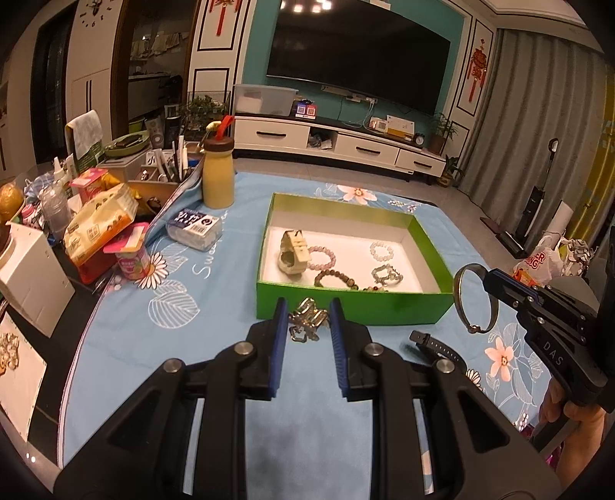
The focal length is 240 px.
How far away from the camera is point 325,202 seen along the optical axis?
41.1 cm

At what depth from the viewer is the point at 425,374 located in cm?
6.8

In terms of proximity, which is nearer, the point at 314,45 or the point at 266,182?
the point at 266,182

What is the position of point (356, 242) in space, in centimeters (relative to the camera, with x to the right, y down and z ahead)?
(9.5, -0.3, 44.8)

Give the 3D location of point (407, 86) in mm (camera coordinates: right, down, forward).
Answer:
(952, -1498, 1740)

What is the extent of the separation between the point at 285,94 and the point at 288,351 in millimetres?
1808

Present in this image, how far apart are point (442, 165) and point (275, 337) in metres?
2.561

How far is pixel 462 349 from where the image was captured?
28.5 centimetres

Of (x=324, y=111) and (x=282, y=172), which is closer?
(x=282, y=172)

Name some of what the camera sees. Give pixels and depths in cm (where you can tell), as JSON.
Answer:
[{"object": "clear bead bracelet", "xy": [382, 251]}, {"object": "green box", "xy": [346, 306]}, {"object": "brown bead bracelet", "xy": [336, 279]}, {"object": "silver bangle", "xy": [474, 298]}, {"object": "pink bead bracelet", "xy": [323, 257]}, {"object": "black watch", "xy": [438, 346], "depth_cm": 25.2}]

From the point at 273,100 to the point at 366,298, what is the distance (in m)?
1.787

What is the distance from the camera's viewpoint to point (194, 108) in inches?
60.60

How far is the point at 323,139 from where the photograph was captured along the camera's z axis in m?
1.926

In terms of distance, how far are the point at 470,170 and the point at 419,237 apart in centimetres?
271.3

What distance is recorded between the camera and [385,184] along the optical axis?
1.996 m

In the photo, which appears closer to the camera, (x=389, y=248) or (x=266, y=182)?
(x=389, y=248)

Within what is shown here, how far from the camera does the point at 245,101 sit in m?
1.539

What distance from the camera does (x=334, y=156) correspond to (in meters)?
1.922
